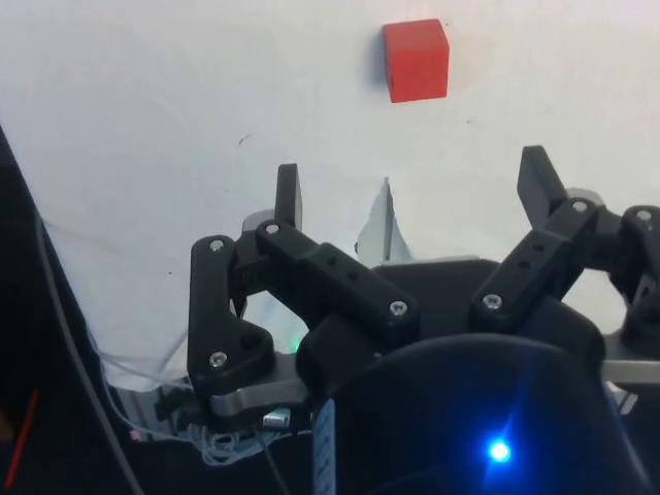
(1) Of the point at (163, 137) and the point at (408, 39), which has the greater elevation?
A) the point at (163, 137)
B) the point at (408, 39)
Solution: B)
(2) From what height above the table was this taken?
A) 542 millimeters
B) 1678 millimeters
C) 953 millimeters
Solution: A)
